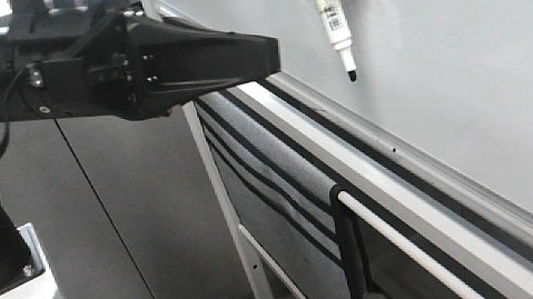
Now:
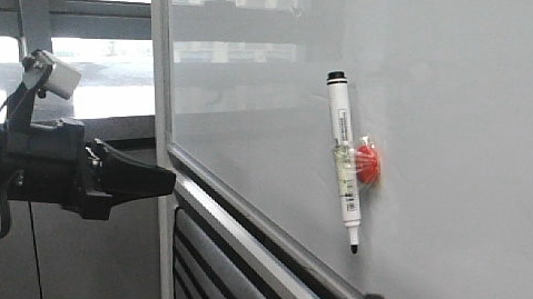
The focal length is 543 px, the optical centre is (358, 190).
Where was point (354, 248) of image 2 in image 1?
[352, 75]
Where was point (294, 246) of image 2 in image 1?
[299, 87]
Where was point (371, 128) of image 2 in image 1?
out of view
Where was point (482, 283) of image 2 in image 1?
[505, 83]
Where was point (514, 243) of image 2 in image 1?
out of view
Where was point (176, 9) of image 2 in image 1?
out of view
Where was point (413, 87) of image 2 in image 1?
out of view
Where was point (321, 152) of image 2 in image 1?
out of view
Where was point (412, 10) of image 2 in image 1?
out of view
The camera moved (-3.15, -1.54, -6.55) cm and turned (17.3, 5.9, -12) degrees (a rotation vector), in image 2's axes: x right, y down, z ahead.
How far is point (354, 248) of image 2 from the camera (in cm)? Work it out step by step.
Same point in image 1: (352, 75)
Lens distortion: small
With the camera's turn undone = (352, 75) rotated by (-17.3, -5.9, 12) degrees = (303, 235)
Parallax in x = 303 - 354 = -51 px
Pixels from centre = 303 - 358 = -55 px
Depth = (focal length * move right - pixels from centre * move ahead) / parallax = (543 * (-3.15) - (-55) * (-6.55)) / (-51) = (-1710.45 - 360.25) / (-51) = -2070.7 / (-51) = 40.6 cm
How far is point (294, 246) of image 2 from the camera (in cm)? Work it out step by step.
Same point in image 1: (299, 87)
Lens distortion: small
With the camera's turn undone = (299, 87) rotated by (-17.3, -5.9, 12) degrees = (249, 235)
Parallax in x = 249 - 294 = -45 px
Pixels from centre = 249 - 358 = -109 px
Depth = (focal length * move right - pixels from centre * move ahead) / parallax = (543 * (-3.15) - (-109) * (-6.55)) / (-45) = (-1710.45 - 713.95) / (-45) = -2424.4 / (-45) = 53.9 cm
